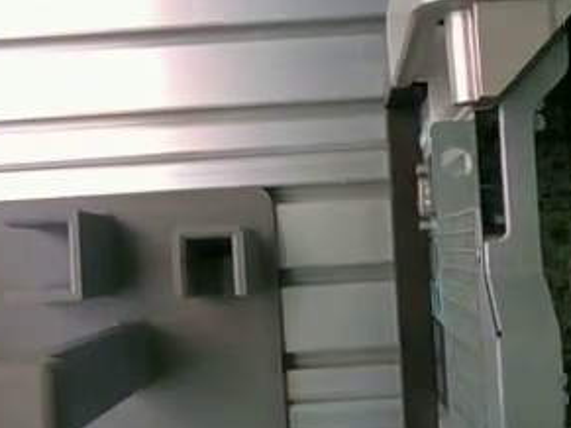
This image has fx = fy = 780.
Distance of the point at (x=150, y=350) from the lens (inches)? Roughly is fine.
15
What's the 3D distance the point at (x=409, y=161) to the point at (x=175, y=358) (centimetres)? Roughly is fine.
14
